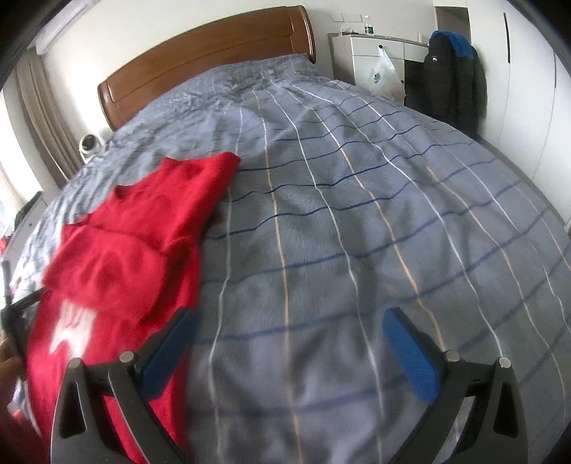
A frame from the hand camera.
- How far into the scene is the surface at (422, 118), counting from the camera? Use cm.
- The surface at (422, 118) sits about 28.4 centimetres away.
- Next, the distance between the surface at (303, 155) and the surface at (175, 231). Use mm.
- Around 178 millimetres.
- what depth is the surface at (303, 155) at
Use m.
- I'd say 0.264 metres.
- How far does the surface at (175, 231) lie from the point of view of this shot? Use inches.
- 7.5 inches from the camera.
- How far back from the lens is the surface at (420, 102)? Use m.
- 1.142 metres, roughly.
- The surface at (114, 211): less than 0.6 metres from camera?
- yep
